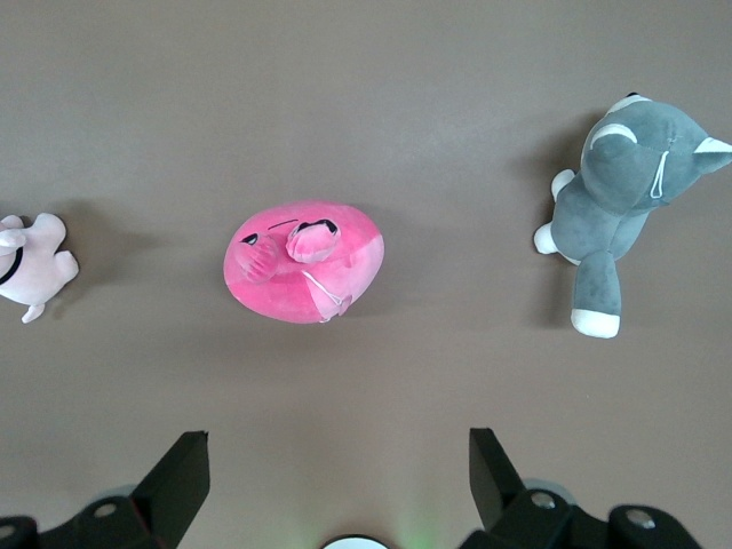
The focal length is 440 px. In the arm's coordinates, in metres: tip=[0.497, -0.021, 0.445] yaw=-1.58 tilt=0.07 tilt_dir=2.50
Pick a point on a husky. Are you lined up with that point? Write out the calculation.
Husky: at (617, 196)
Where the gripper would land: (368, 275)
Offset right in the picture ≈ 0.265 m
Offset up in the picture ≈ 0.088 m
Picture right, in the arm's axes = (cos(yaw), sin(yaw)) = (cos(-1.58), sin(-1.58)) = (-0.009, -1.000)
Picture up, in the arm's axes = (-sin(yaw), cos(yaw)) = (1.000, -0.009)
Move = offset right · picture right + offset up · picture up = 0.265 · (-0.009, -1.000) + 0.088 · (1.000, -0.009) = (0.086, -0.266) m
Target = tip + move = (0.497, -0.021) + (0.086, -0.266) = (0.583, -0.287) m
Distance to move = √(0.086² + (-0.266)²) = 0.280 m
Lined up (within 0.02 m)? 0.280 ≥ 0.02, so no
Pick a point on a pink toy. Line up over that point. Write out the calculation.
Pink toy: at (304, 262)
Where the gripper would land: (368, 275)
Offset right in the picture ≈ -0.058 m
Offset up in the picture ≈ 0.027 m
Picture right, in the arm's axes = (cos(yaw), sin(yaw)) = (cos(-1.58), sin(-1.58)) = (-0.009, -1.000)
Picture up, in the arm's axes = (-sin(yaw), cos(yaw)) = (1.000, -0.009)
Move = offset right · picture right + offset up · picture up = -0.058 · (-0.009, -1.000) + 0.027 · (1.000, -0.009) = (0.028, 0.058) m
Target = tip + move = (0.497, -0.021) + (0.028, 0.058) = (0.525, 0.037) m
Distance to move = √(0.028² + 0.058²) = 0.064 m
Lined up before moving (within 0.02 m)? 0.064 ≥ 0.02, so no
